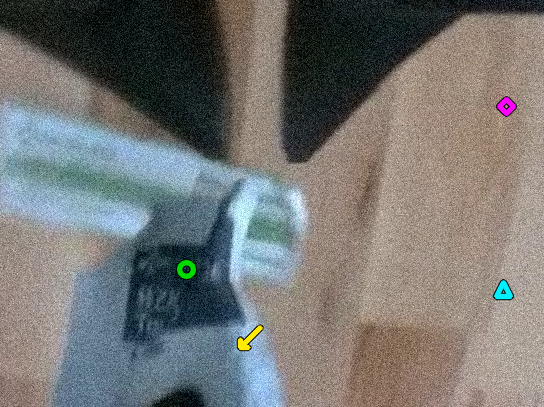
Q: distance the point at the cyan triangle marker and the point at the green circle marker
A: About 12.7 cm
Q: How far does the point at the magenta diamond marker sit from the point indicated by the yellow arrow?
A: About 12.4 cm
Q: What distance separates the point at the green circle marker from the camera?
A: About 10.1 cm
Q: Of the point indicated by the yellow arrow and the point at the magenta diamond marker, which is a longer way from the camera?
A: The point at the magenta diamond marker
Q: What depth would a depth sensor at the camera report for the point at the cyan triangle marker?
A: About 18.8 cm
